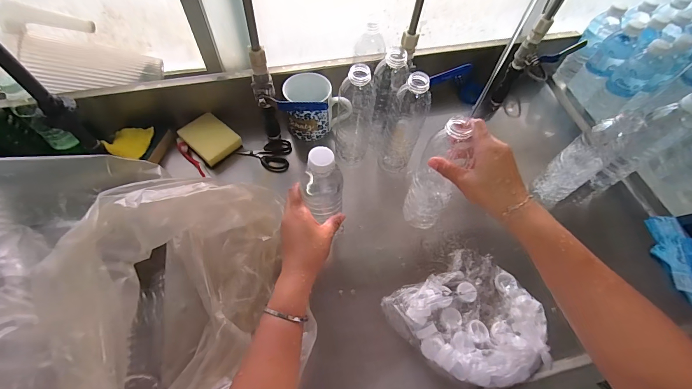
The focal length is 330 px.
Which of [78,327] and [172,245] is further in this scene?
[172,245]

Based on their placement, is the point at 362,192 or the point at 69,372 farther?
the point at 362,192

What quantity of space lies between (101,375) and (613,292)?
52.7cm

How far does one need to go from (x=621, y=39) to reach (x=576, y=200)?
34.2 centimetres

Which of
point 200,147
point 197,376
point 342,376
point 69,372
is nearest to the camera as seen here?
point 69,372

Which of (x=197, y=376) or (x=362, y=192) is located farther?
(x=362, y=192)

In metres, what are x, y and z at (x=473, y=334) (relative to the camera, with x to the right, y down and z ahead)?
(0.186, 0.205, 0.482)

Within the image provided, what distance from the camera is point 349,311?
512 millimetres

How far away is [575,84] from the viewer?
768 mm

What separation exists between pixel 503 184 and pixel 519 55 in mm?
389

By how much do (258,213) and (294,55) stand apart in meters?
0.38

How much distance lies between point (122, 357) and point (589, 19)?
105.6cm

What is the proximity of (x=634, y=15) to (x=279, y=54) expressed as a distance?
2.523 ft

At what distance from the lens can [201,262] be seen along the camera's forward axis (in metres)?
0.49

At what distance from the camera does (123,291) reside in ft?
1.46

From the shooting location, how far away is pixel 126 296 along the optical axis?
0.45 m

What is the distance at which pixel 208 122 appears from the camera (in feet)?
2.43

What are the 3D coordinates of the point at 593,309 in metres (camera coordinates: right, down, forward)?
(0.249, 0.116, 0.332)

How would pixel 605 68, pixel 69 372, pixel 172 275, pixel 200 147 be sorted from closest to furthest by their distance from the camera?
1. pixel 69 372
2. pixel 172 275
3. pixel 200 147
4. pixel 605 68

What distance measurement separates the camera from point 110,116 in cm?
63.3

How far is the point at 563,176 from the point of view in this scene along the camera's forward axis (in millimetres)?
559

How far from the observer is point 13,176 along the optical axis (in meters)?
0.44

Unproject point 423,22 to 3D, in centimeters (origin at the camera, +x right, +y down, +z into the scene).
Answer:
(16.8, -37.6, 70.7)
